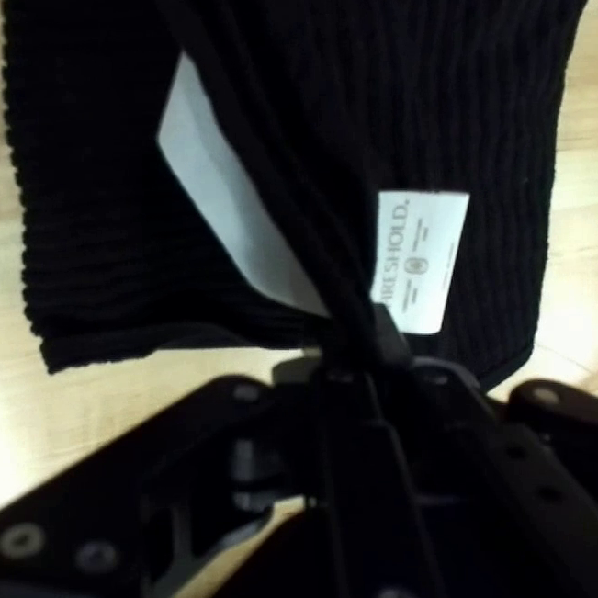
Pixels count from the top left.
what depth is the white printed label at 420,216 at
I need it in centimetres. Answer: 17.3
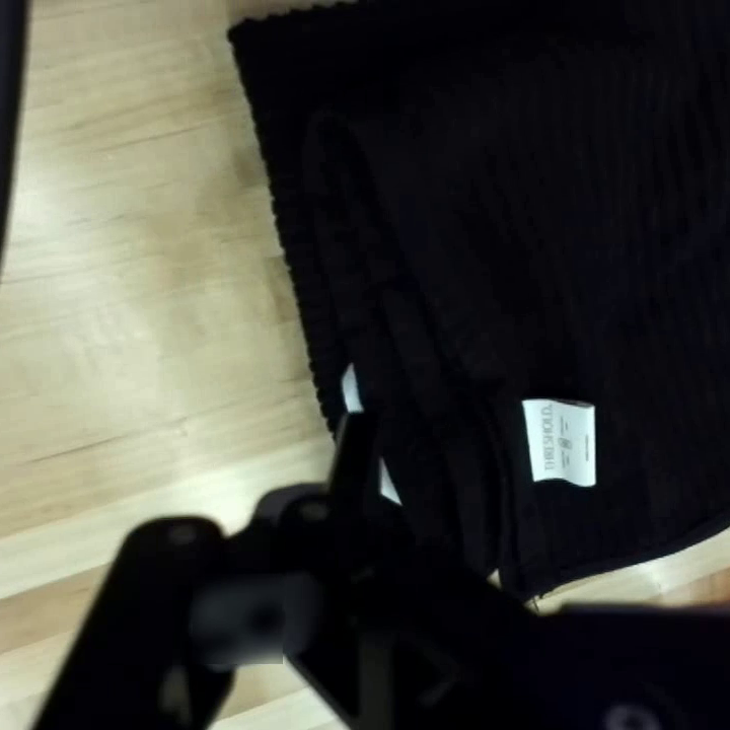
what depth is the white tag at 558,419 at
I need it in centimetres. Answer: 29.0
